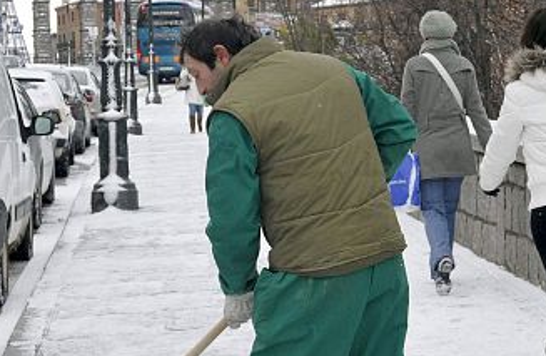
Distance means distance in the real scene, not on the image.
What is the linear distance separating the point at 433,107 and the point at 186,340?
2.42 m

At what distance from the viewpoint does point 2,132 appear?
1174 centimetres

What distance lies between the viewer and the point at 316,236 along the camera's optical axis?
16.2 feet

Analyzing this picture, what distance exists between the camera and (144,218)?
57.0ft

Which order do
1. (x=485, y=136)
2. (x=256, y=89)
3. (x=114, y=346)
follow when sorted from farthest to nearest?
(x=485, y=136)
(x=114, y=346)
(x=256, y=89)

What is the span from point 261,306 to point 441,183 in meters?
5.93

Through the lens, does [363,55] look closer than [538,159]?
No

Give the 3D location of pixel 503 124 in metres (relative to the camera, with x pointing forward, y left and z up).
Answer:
(7.48, -0.98, 0.23)

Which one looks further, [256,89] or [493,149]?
[493,149]

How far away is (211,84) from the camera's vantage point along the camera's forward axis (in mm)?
5090

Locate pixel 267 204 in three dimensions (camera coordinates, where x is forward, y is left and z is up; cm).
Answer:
(498, 1, -8)

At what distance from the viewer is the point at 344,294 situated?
494cm

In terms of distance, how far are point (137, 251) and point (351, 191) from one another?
936cm

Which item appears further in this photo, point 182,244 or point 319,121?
point 182,244

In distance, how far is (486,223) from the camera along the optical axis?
12.7 m

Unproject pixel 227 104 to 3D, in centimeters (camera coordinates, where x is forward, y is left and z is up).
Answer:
(489, 12, 20)

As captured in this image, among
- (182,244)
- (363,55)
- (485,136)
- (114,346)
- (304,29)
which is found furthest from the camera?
(304,29)

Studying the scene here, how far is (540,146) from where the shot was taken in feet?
23.9

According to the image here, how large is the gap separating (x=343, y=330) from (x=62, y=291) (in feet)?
23.1

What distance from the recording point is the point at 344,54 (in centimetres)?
2560

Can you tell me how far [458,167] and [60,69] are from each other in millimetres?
23383

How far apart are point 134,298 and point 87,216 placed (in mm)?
6869

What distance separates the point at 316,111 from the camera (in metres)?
4.95
